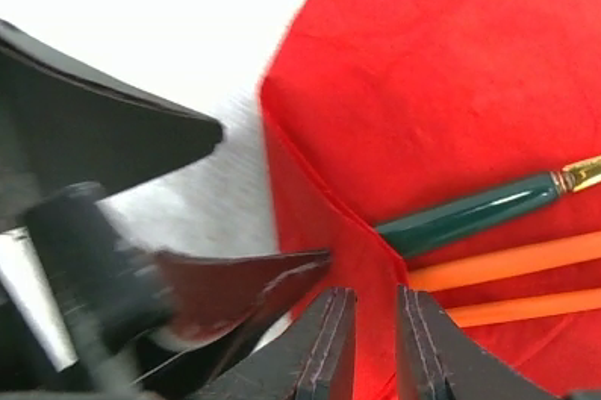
Which side of centre, left or right, is the only one the part of the red napkin at 488,37 is present in? Answer: Right
Panning which way, right or left, would be a mistake if you want the teal handle centred in the shot? Answer: Left
Should a centred tool travel away from or towards the left side of the frame to grab the teal handle? Answer: Away from
